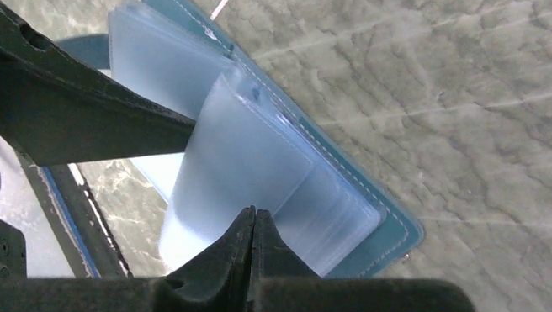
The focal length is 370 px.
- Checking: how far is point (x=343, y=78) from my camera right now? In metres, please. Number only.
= 0.124
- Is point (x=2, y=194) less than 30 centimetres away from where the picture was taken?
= Nope
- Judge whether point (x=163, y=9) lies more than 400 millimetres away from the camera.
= Nope
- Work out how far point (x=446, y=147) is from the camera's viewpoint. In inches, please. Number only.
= 4.3
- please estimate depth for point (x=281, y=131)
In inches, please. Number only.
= 5.6
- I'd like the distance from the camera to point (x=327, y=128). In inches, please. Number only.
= 5.3
